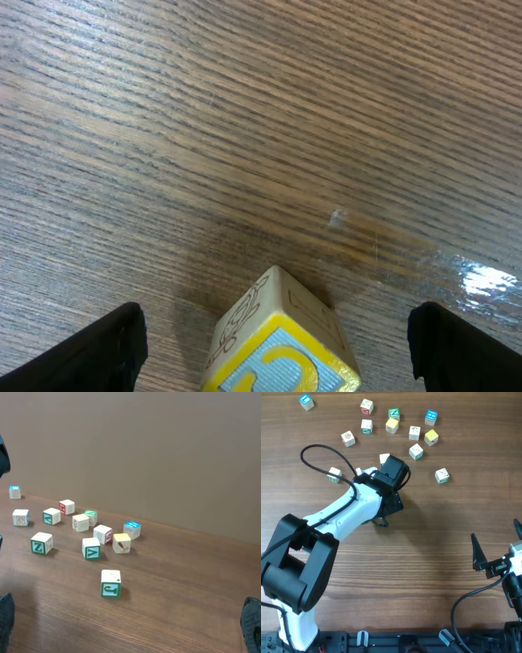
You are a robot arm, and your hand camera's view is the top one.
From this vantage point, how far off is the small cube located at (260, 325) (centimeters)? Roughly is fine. 8 cm
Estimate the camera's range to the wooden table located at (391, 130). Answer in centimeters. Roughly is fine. 10 cm
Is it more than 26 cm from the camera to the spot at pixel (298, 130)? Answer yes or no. no
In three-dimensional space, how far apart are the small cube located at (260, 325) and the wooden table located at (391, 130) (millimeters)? 68 mm
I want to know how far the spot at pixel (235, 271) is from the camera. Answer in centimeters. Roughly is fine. 11 cm
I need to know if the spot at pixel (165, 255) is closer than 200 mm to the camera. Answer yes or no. yes
